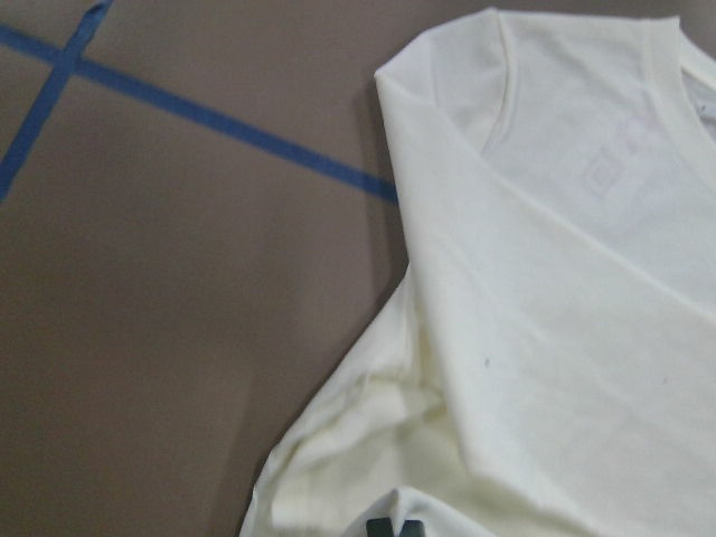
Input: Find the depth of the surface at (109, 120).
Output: 0.267 m
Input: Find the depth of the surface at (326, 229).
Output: 0.276 m
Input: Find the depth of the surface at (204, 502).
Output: 0.239 m
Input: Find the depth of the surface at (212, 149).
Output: 0.274 m
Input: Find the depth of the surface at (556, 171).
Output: 0.307 m
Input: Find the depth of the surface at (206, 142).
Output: 0.274 m
